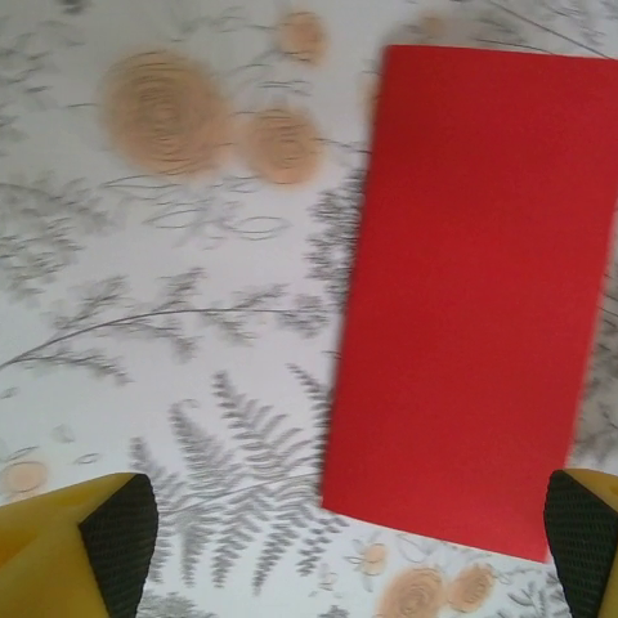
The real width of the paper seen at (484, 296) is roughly 9.4 centimetres.
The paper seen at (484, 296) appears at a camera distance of 19.2 centimetres.
